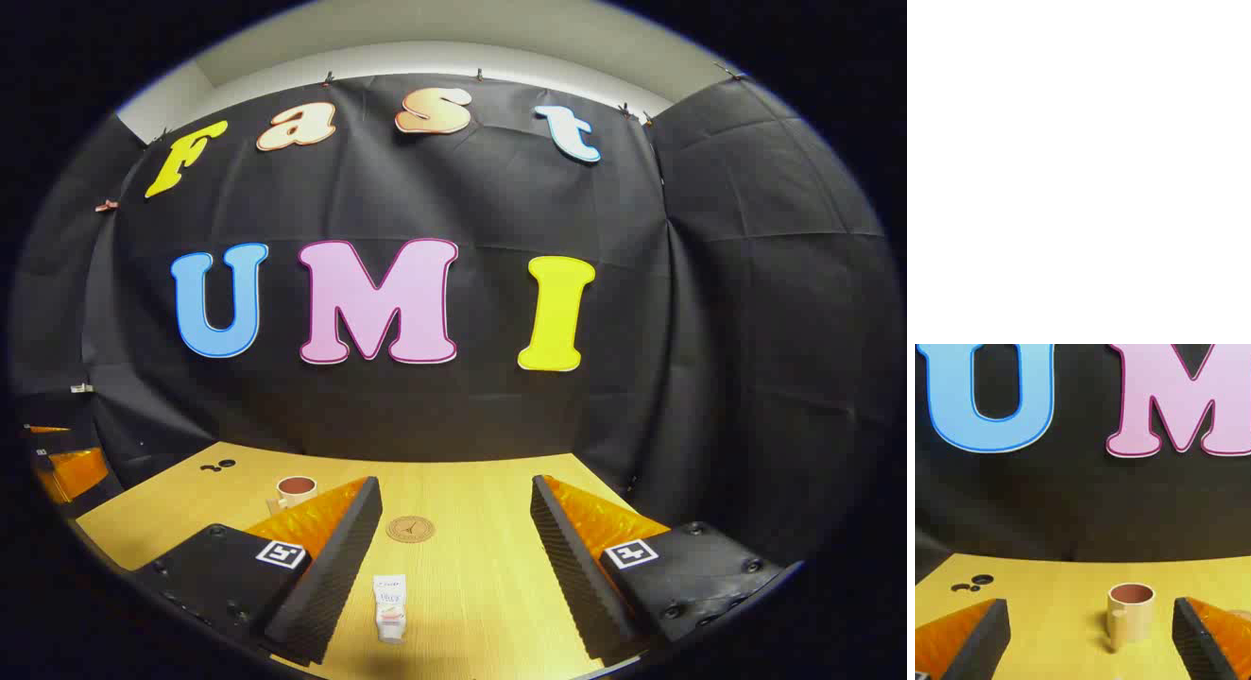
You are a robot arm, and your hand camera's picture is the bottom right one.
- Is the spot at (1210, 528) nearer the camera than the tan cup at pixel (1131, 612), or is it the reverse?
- the tan cup at pixel (1131, 612)
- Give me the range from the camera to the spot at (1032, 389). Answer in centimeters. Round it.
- approx. 61 cm
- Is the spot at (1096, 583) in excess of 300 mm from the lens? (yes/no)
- yes
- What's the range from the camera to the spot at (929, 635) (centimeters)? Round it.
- approx. 12 cm
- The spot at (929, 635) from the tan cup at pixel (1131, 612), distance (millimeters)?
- approx. 423 mm
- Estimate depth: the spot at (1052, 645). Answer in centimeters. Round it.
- approx. 53 cm
